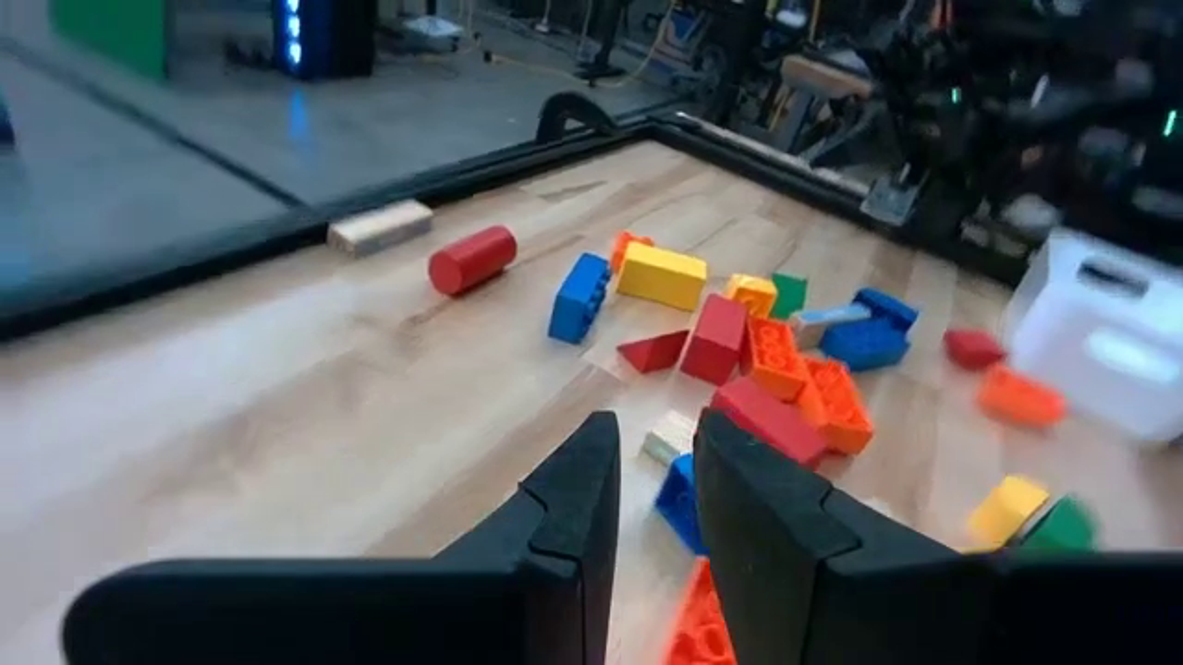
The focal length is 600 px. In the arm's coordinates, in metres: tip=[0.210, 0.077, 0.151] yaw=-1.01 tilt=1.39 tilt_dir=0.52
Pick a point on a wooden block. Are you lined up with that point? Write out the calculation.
Wooden block: at (363, 233)
Going straight down, the gripper lands: below the image
Error right in the image ≈ -0.148 m
Error up in the image ≈ 0.295 m
Image right, in the arm's axes = (cos(yaw), sin(yaw)) = (cos(-1.01), sin(-1.01)) = (0.532, -0.847)
Image up, in the arm's axes = (-sin(yaw), cos(yaw)) = (0.847, 0.532)
Move = error right · image right + error up · image up = -0.148 · (0.532, -0.847) + 0.295 · (0.847, 0.532) = (0.171, 0.282) m
New position = tip + move = (0.210, 0.077) + (0.171, 0.282) = (0.381, 0.359) m
Length of the move = √(0.171² + 0.282²) = 0.330 m
Lined up (within 0.02 m)? 0.330 ≥ 0.02, so no
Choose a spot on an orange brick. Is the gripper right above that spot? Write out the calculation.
Orange brick: at (1017, 398)
Going straight down, the gripper lands: below the image
Error right in the image ≈ 0.321 m
Error up in the image ≈ 0.258 m
Image right, in the arm's axes = (cos(yaw), sin(yaw)) = (cos(-1.01), sin(-1.01)) = (0.532, -0.847)
Image up, in the arm's axes = (-sin(yaw), cos(yaw)) = (0.847, 0.532)
Move = error right · image right + error up · image up = 0.321 · (0.532, -0.847) + 0.258 · (0.847, 0.532) = (0.389, -0.135) m
New position = tip + move = (0.210, 0.077) + (0.389, -0.135) = (0.599, -0.058) m
Length of the move = √(0.389² + (-0.135)²) = 0.412 m
Lined up (within 0.02 m)? 0.412 ≥ 0.02, so no
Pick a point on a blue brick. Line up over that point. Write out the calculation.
Blue brick: at (585, 285)
Going straight down, the gripper lands: below the image
Error right in the image ≈ 0.003 m
Error up in the image ≈ 0.260 m
Image right, in the arm's axes = (cos(yaw), sin(yaw)) = (cos(-1.01), sin(-1.01)) = (0.532, -0.847)
Image up, in the arm's axes = (-sin(yaw), cos(yaw)) = (0.847, 0.532)
Move = error right · image right + error up · image up = 0.003 · (0.532, -0.847) + 0.260 · (0.847, 0.532) = (0.222, 0.136) m
New position = tip + move = (0.210, 0.077) + (0.222, 0.136) = (0.432, 0.213) m
Length of the move = √(0.222² + 0.136²) = 0.260 m
Already lined up (within 0.02 m)? 0.260 ≥ 0.02, so no
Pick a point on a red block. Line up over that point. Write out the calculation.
Red block: at (716, 340)
Going straight down, the gripper lands: below the image
Error right in the image ≈ 0.087 m
Error up in the image ≈ 0.232 m
Image right, in the arm's axes = (cos(yaw), sin(yaw)) = (cos(-1.01), sin(-1.01)) = (0.532, -0.847)
Image up, in the arm's axes = (-sin(yaw), cos(yaw)) = (0.847, 0.532)
Move = error right · image right + error up · image up = 0.087 · (0.532, -0.847) + 0.232 · (0.847, 0.532) = (0.243, 0.050) m
New position = tip + move = (0.210, 0.077) + (0.243, 0.050) = (0.453, 0.127) m
Length of the move = √(0.243² + 0.050²) = 0.248 m
Already lined up (within 0.02 m)? 0.248 ≥ 0.02, so no
